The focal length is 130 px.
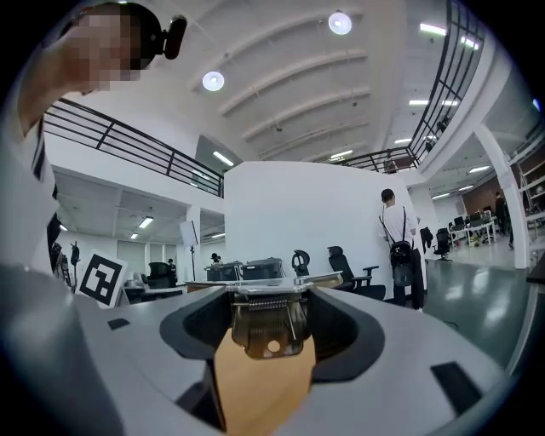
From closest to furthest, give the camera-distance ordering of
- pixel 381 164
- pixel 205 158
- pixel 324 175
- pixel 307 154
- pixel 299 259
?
pixel 299 259, pixel 324 175, pixel 381 164, pixel 205 158, pixel 307 154

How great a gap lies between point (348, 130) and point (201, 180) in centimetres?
719.3

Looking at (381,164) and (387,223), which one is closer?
(387,223)

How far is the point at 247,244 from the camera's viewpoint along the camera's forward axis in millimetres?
2903

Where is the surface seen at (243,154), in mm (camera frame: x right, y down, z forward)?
(-1159, -2960, 5178)

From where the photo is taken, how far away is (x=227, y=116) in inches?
169.59

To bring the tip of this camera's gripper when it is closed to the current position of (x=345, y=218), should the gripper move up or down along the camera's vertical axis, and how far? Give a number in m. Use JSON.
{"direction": "up", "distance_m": 0.126}

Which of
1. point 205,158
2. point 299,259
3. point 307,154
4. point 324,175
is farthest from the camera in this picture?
point 307,154

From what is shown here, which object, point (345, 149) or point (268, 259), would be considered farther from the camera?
point (345, 149)

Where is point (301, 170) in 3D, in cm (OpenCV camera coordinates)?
(70.0, -113.1, 265.9)

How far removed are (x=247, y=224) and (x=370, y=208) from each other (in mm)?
2576

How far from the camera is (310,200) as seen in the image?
245.4cm

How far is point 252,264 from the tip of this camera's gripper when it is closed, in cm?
190.6

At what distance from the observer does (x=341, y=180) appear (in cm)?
226.9

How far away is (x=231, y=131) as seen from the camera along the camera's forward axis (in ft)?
15.225

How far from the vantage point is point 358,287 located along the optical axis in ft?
4.192

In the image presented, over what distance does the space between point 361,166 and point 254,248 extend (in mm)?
4623

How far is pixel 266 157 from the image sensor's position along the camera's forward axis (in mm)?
6490

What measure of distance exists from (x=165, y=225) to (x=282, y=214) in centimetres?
412.4

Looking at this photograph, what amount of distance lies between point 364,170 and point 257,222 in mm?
2499

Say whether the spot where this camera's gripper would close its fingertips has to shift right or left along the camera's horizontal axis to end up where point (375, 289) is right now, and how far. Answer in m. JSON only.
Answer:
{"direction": "right", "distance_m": 1.467}

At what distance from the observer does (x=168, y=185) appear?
2153 millimetres

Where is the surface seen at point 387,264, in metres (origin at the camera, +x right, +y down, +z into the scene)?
(1.979, 0.703, 1.661)

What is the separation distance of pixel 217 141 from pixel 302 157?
16.278 feet

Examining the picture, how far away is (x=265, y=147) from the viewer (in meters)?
6.201

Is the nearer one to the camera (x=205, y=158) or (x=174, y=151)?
(x=174, y=151)

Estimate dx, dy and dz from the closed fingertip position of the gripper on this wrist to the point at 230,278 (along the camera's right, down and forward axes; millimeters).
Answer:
(-694, 936, 2040)
